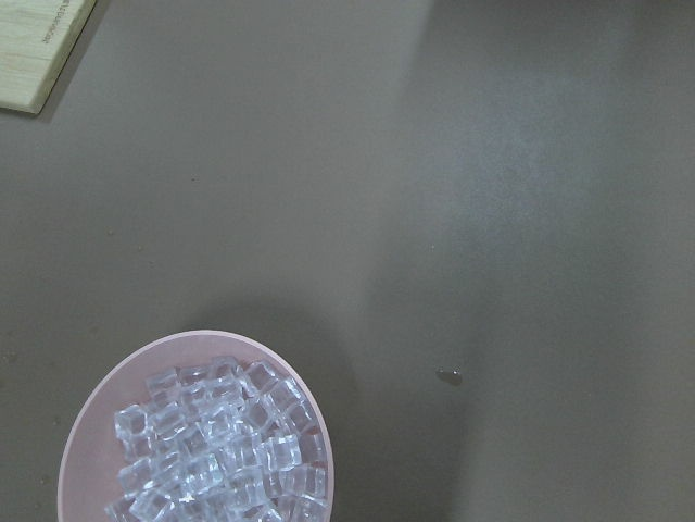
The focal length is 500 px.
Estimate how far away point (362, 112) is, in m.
0.514
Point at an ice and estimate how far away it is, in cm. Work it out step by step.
Location: (131, 419)
Endpoints: (115, 429), (145, 414)
Size in the image = √((145 - 115)² + (429 - 414)²) = 34 px
Actual size ≈ 2.5 cm
Distance = focal length · actual size / size in the image = 500 · 2.5 / 34 = 36.8 cm
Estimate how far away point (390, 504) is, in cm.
40.0
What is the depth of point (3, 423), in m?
0.481
